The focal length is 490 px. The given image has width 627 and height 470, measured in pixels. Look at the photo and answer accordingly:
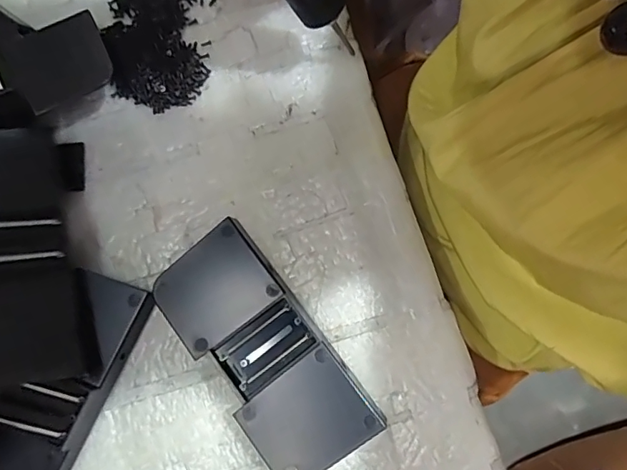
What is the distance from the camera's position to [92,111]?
1.199 feet

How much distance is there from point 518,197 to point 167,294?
0.718 feet

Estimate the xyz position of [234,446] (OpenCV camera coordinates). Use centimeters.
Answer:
(-5.1, 13.7, 32.2)

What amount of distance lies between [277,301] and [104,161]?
0.167 meters

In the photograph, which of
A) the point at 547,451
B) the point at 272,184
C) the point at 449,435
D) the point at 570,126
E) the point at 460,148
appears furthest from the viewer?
the point at 547,451

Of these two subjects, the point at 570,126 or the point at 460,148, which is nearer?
the point at 570,126

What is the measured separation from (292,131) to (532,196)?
18.7 centimetres

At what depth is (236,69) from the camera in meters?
0.371

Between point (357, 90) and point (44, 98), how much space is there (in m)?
0.229

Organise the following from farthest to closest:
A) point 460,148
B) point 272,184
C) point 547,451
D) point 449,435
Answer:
1. point 547,451
2. point 272,184
3. point 449,435
4. point 460,148

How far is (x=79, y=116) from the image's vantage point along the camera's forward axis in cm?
36.4

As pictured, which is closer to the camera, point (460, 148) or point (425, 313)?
point (460, 148)

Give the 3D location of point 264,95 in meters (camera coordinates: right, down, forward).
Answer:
(-0.037, -0.106, 0.367)

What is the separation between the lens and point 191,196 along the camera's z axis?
0.354m

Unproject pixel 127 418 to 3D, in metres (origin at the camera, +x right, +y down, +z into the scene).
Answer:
(-0.122, 0.120, 0.326)

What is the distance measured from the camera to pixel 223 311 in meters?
0.319

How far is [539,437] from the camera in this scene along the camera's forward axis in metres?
1.091

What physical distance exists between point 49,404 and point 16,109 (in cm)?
18.6

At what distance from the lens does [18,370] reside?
352 mm

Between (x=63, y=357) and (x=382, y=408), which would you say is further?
(x=63, y=357)

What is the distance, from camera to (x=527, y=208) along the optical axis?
234mm

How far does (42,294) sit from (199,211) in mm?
125

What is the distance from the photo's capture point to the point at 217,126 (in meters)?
0.361
